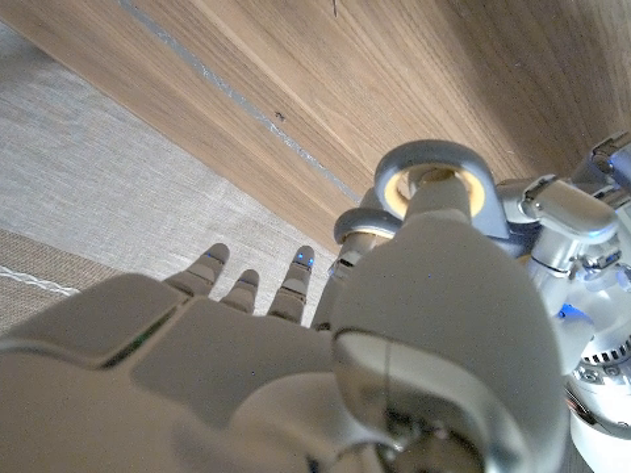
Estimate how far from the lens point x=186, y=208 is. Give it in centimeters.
59.8

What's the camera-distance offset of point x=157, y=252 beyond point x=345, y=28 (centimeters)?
30.3

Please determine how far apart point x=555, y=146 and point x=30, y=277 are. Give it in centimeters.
71.1

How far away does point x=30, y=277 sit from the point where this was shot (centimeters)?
46.5

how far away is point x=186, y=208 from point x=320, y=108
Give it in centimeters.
37.2

